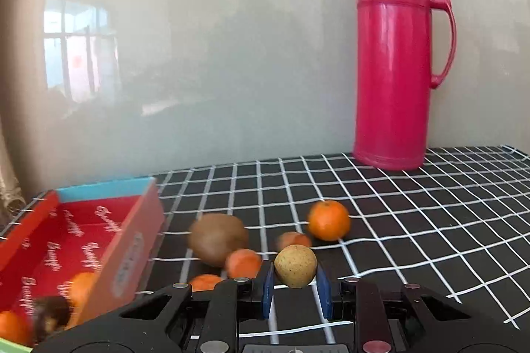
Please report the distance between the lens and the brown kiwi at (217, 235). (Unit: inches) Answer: The camera is 8.9 inches from the brown kiwi at (217, 235).
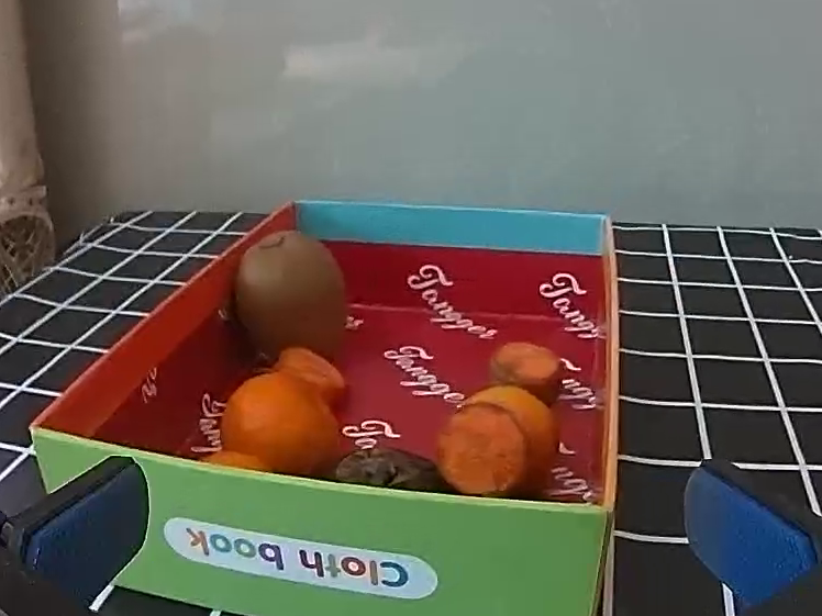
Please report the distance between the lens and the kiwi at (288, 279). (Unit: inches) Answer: The camera is 13.6 inches from the kiwi at (288, 279).
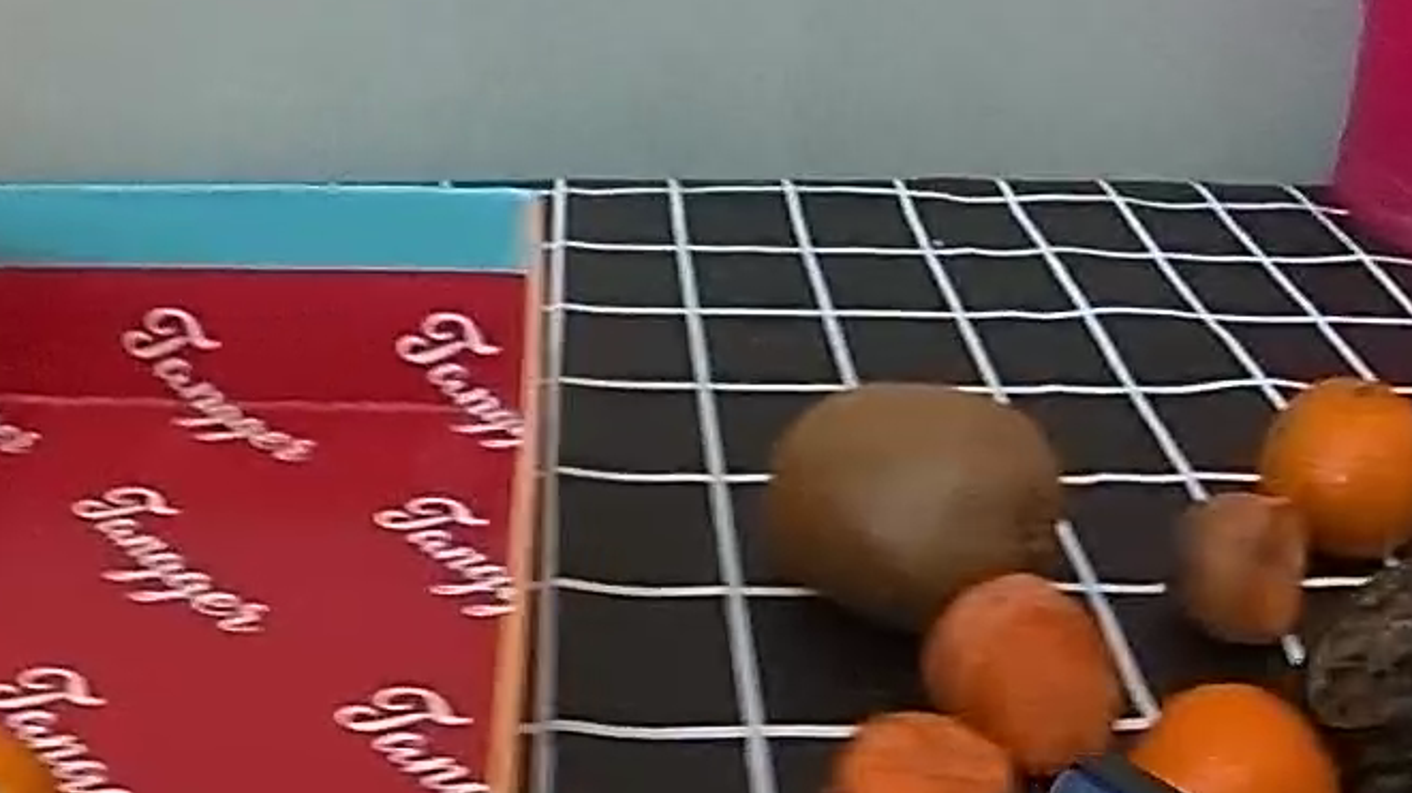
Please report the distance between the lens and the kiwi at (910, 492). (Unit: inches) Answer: The camera is 11.6 inches from the kiwi at (910, 492).
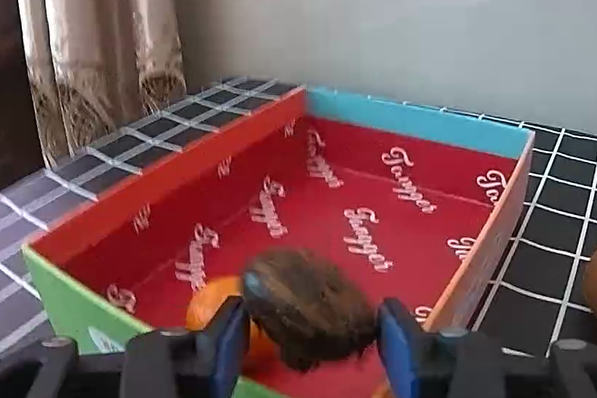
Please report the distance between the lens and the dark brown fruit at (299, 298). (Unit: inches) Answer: The camera is 4.8 inches from the dark brown fruit at (299, 298).
